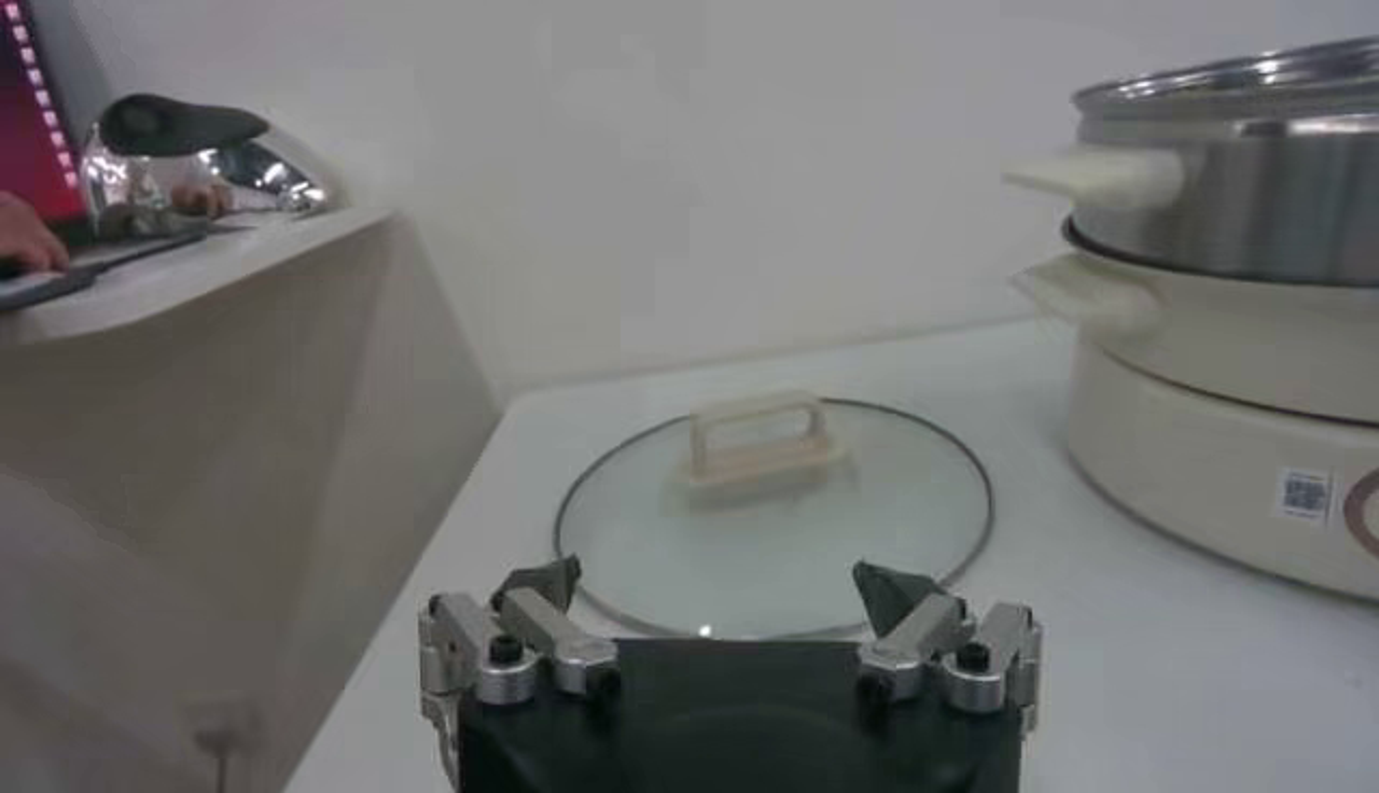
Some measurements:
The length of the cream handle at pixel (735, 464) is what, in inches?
Around 3.4 in.
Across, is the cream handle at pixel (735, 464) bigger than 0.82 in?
Yes.
